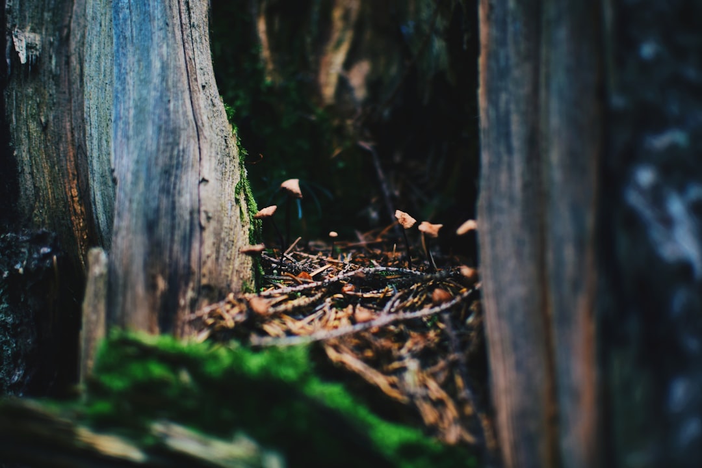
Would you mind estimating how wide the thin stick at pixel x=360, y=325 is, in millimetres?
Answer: 4 mm.
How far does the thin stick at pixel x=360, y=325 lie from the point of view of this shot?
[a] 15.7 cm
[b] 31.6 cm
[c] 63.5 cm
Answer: [b] 31.6 cm
